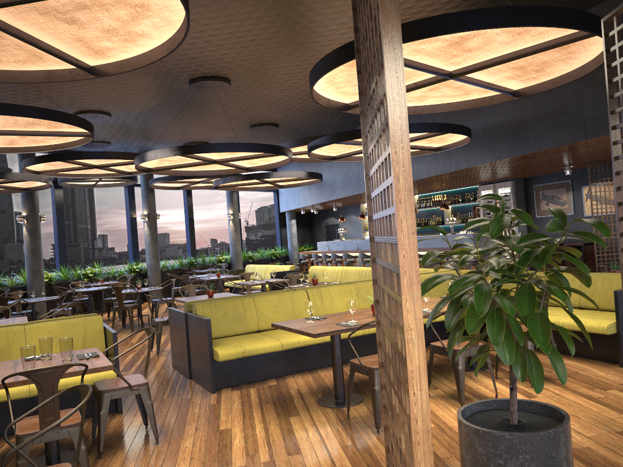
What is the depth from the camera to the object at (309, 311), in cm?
529.2
